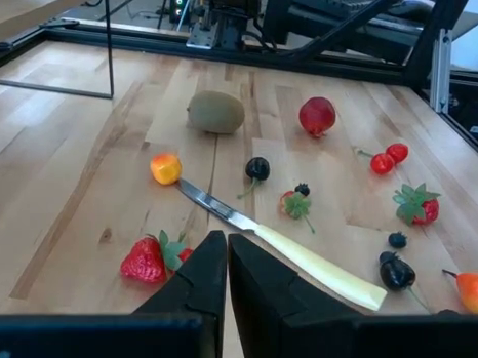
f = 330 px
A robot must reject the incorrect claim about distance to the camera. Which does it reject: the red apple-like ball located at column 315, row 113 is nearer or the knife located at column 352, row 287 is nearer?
the red apple-like ball is nearer
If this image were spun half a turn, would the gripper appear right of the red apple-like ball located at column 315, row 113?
yes
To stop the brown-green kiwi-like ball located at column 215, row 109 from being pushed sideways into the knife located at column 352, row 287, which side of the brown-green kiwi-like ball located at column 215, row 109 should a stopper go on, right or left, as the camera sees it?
right
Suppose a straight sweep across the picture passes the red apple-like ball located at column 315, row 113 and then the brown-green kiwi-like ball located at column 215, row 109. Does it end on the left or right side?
left
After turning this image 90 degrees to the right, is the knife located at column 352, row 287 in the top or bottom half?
bottom
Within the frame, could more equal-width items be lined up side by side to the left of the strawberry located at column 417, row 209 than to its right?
yes
